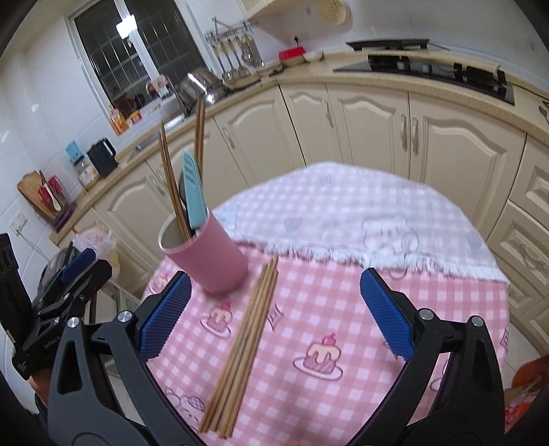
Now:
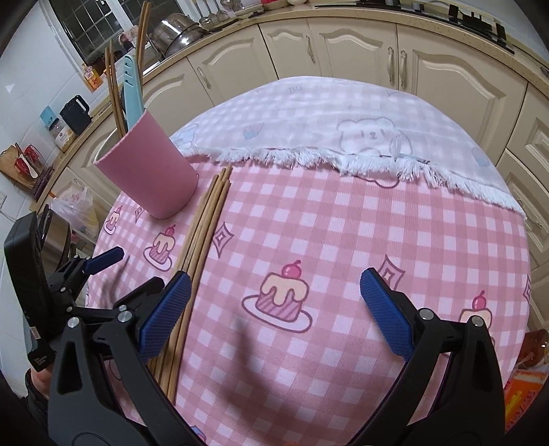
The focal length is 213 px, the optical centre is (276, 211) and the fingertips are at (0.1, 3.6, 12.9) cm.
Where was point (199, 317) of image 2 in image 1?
[258, 372]
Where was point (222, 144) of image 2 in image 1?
[266, 233]
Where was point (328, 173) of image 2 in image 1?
[355, 268]
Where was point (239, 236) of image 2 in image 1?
[289, 315]
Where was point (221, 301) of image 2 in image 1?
[276, 361]
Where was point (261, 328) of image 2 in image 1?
[307, 378]
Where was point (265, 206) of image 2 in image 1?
[308, 293]
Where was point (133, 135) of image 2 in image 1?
[203, 235]
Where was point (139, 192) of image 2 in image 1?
[201, 276]
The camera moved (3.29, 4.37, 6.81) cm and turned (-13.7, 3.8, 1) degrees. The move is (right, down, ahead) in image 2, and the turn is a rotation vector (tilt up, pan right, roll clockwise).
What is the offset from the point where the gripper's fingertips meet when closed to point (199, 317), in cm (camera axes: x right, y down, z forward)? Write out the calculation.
In image 1: (258, 372)
Lens distortion: too large to triangulate
Estimated depth ≈ 15.3 cm
Right of the camera ≈ -6.4 cm
Down from the camera ≈ 8.9 cm
Offset = (right, down, depth) − fingertips = (-6.4, 8.9, 15.3) − (0.1, 3.6, 12.9) = (-6.5, 5.3, 2.4) cm
Is that point where the fingertips would close? no
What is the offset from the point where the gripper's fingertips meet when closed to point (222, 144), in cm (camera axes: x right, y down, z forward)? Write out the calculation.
In image 1: (266, 233)
Lens distortion: too large to triangulate
Estimated depth ≈ 25.9 cm
Right of the camera ≈ -6.9 cm
Down from the camera ≈ -8.6 cm
Offset = (right, down, depth) − fingertips = (-6.9, -8.6, 25.9) − (0.1, 3.6, 12.9) = (-7.0, -12.2, 13.0) cm
Is that point where the fingertips would close? no
